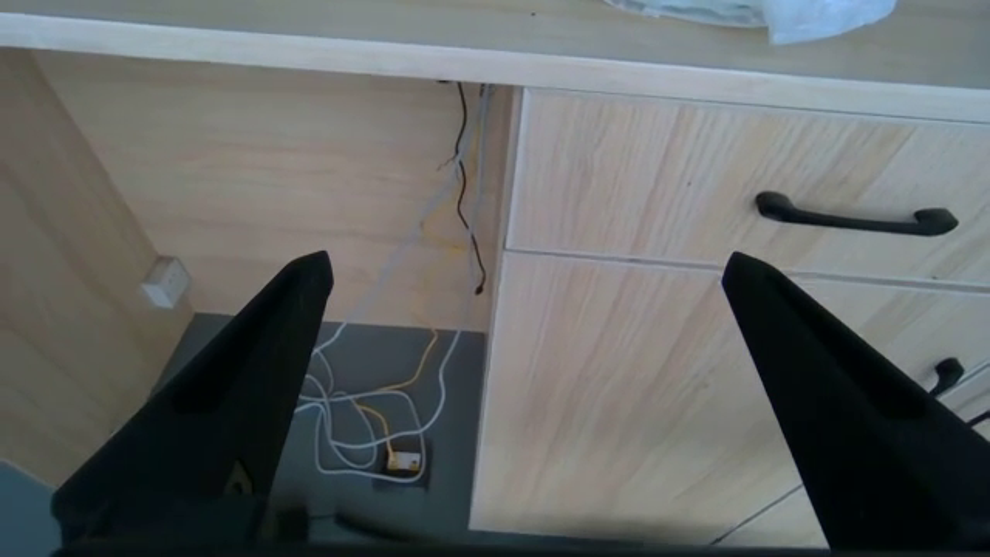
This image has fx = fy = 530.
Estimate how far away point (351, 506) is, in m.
1.06
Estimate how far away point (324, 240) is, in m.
1.08
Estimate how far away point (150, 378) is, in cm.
113.4
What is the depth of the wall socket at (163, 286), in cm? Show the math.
Physical size ≈ 10.2 cm
Opposite edges: (153, 304), (179, 262)
Apparent size = sqrt((179 - 153)^2 + (304 - 262)^2) = 49 px
Depth = focal length * physical size / apparent size = 530 * 10.2 / 49 = 110.3 cm
